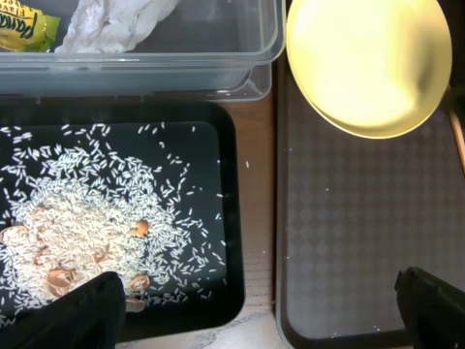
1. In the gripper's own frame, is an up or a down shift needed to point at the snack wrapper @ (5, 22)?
up
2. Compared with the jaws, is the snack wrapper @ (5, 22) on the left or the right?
left
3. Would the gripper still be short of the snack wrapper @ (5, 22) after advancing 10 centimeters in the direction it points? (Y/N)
Y
